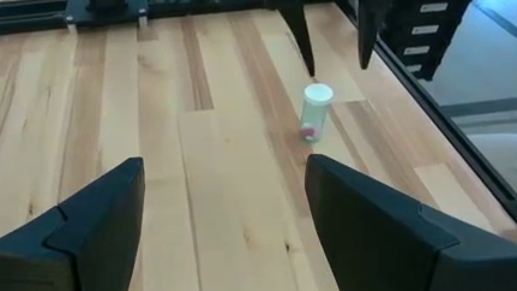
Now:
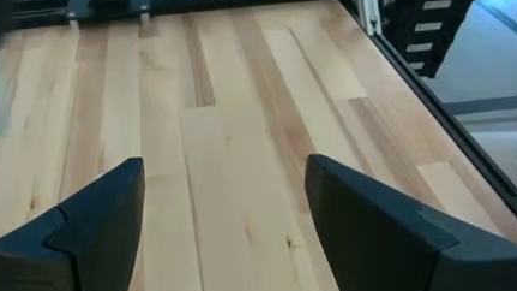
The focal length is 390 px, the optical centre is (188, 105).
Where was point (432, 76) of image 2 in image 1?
[429, 78]
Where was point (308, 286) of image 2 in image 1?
[307, 290]
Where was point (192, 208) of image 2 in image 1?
[190, 212]
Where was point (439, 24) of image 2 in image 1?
[436, 27]
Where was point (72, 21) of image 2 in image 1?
[70, 24]
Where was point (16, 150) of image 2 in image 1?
[14, 154]
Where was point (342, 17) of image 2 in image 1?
[339, 21]
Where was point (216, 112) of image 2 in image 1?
[214, 115]
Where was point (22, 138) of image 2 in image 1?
[20, 142]
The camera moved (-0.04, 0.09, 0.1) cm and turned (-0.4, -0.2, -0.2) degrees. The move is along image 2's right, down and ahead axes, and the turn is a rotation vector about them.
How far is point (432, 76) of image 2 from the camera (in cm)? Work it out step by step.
Same point in image 1: (429, 78)
Lens distortion: small
Corrected for the turn = (429, 78) rotated by (0.4, 0.2, 0.2) degrees = (431, 76)
Disparity in x = 431 − 432 = -1 px, too small to triangulate
Estimated depth ≈ 74.1 cm
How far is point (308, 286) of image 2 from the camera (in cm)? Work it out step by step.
Same point in image 1: (307, 290)
Lens distortion: small
Corrected for the turn = (307, 290) rotated by (0.4, 0.2, 0.2) degrees = (307, 287)
Disparity in x = 307 − 308 = -1 px, too small to triangulate
Estimated depth ≈ 29.8 cm
